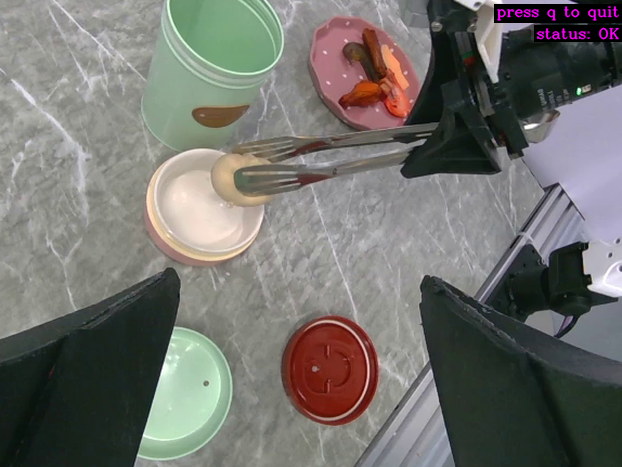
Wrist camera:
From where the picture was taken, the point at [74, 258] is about 39.8 centimetres away.
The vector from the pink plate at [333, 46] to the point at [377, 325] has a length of 40.3 centimetres.
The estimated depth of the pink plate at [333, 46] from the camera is 62.1 centimetres.
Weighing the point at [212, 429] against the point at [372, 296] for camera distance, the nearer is the point at [212, 429].
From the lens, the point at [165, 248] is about 42.1 centimetres away.
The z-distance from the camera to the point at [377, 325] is 53.4 centimetres.
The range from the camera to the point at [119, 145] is 44.6 centimetres.
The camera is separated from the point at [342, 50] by 62.7 centimetres.
